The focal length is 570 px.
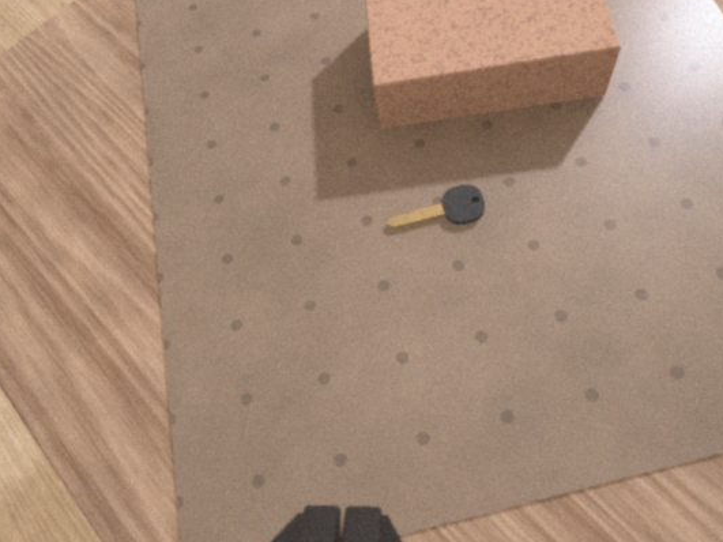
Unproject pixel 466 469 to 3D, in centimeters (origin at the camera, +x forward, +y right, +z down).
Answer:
(25.4, 4.8, 9.0)

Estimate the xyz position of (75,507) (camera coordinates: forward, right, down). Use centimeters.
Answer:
(96.4, -48.4, 40.1)

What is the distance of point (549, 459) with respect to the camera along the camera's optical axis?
249mm

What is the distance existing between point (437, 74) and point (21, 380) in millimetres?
277

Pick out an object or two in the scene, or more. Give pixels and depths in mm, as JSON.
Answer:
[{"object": "key", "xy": [448, 207], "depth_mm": 306}, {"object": "box", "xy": [485, 38], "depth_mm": 306}]

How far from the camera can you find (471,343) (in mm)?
277

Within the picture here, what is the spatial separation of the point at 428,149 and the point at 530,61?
70mm

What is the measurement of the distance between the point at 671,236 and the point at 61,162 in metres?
0.361

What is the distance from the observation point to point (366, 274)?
0.989 ft

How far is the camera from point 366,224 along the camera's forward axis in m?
0.314

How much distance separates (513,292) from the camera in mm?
284

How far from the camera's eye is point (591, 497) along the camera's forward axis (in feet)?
0.792

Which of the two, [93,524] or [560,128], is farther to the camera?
[560,128]

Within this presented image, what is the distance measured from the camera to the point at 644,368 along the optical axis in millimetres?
259

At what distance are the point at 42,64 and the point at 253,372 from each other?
0.284m

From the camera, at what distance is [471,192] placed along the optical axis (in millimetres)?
307
